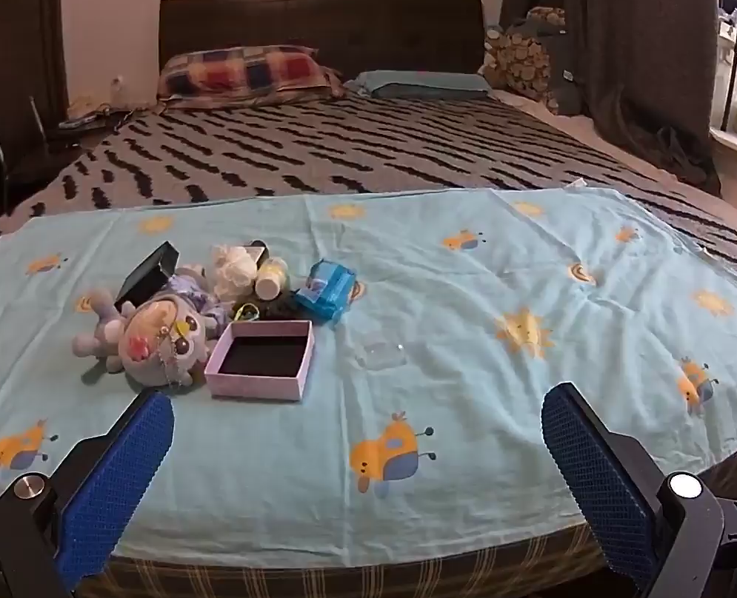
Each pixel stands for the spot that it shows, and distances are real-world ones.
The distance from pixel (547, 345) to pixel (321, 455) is 8.7 inches.
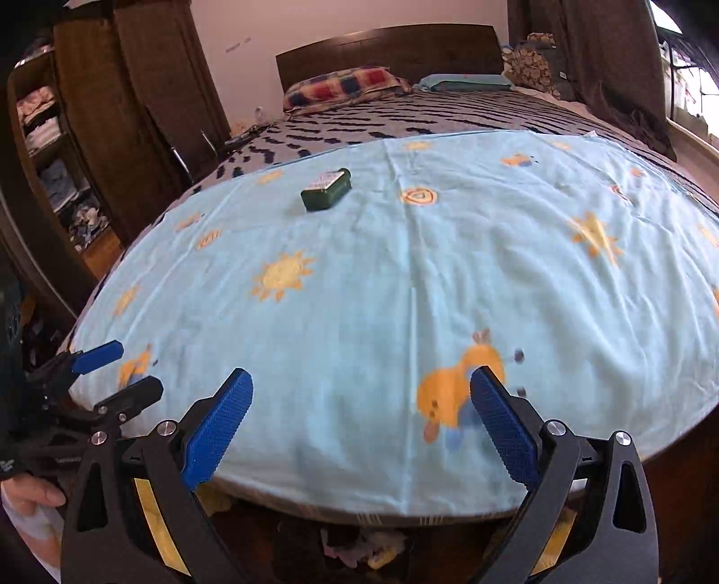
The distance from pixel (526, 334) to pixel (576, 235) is 4.7 inches.
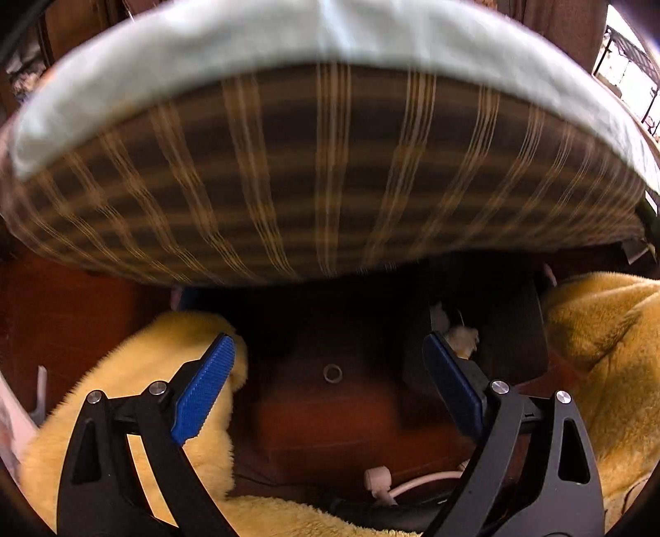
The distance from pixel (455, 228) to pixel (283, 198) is 5.0 inches.
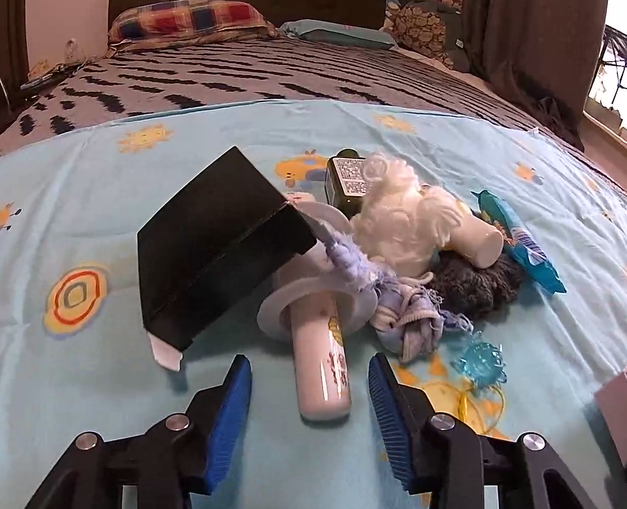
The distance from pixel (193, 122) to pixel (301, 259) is 11.2 inches.
